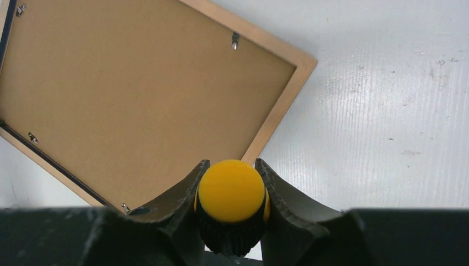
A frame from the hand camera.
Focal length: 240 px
**Question:** Width across the yellow cap located at (x=232, y=191), please. [millimeters] Tell me briefly.
**Answer:** 26 mm

**Question:** Tell me which of the small metal clip located at (x=235, y=39) and the yellow cap located at (x=232, y=191) sits nearer to the lens. Tell me briefly.
**Answer:** The yellow cap is closer to the camera.

